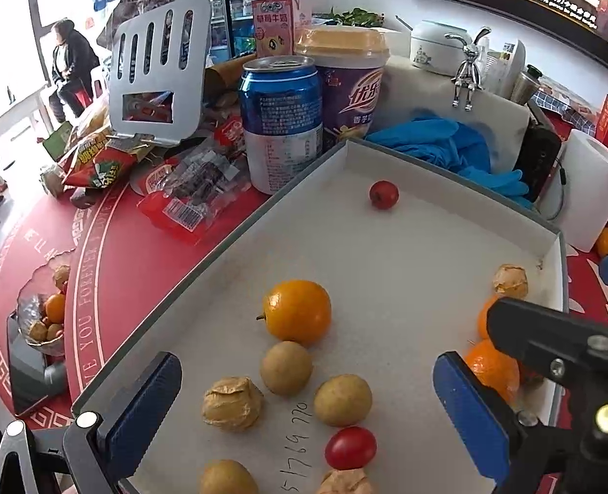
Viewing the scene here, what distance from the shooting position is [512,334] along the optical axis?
72 mm

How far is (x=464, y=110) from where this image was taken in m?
0.223

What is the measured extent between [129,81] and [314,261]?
25.5 cm

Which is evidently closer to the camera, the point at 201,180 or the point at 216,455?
the point at 216,455

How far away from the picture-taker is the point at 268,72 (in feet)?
0.574

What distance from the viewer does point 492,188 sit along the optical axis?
211 mm

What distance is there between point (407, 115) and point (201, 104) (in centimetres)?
18.5

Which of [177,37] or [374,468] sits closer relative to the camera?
[374,468]

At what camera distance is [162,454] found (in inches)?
4.49

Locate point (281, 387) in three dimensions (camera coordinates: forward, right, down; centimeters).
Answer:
(12.9, -1.1, 6.5)

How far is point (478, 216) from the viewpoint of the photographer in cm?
21.8

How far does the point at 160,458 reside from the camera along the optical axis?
11.2cm

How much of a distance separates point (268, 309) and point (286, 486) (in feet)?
0.294

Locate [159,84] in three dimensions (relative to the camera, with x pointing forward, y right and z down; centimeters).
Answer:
(21.3, -12.6, -14.4)

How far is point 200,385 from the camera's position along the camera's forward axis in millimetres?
142

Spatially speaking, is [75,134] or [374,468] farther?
[75,134]

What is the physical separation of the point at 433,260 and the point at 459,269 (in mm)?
20

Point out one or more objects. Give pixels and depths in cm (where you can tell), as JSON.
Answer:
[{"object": "shallow white tray", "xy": [412, 253], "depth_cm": 20.1}, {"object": "orange kumquat", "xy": [297, 312], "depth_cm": 14.2}, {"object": "cherry tomato", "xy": [351, 447], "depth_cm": 10.2}, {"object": "blue can", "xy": [282, 121], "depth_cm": 19.7}, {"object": "glass dish", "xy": [45, 317]}, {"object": "purple cup", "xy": [348, 77], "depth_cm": 20.5}]
